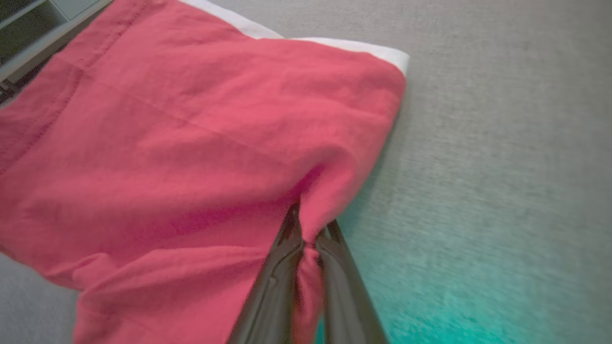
1. the camera and the surface at column 416, row 230 less than 0.055 m apart?
No
2. Which is the more faraway one, the surface at column 195, row 43 or the surface at column 400, row 45?
The surface at column 400, row 45
3. Estimate, in the real 3D scene, the distance from the surface at column 114, row 135 to the surface at column 195, row 43.
About 0.06 m
4. What depth does the camera see the surface at column 216, row 41 at?
About 0.12 m
